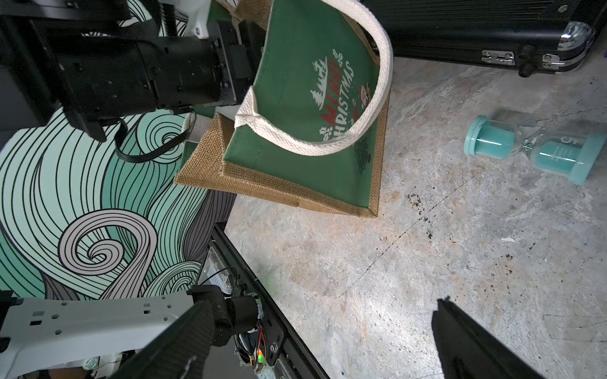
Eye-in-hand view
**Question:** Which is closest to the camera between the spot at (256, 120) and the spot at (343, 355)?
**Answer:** the spot at (256, 120)

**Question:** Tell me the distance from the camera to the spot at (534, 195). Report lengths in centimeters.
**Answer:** roughly 23.0 cm

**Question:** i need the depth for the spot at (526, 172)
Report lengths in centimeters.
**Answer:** roughly 23.8 cm

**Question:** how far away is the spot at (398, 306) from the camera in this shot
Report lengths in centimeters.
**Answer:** roughly 30.8 cm

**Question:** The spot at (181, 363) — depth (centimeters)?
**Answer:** roughly 8.7 cm

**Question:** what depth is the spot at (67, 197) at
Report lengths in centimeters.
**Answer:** roughly 51.4 cm

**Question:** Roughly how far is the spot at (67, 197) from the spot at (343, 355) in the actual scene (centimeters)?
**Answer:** roughly 61.7 cm

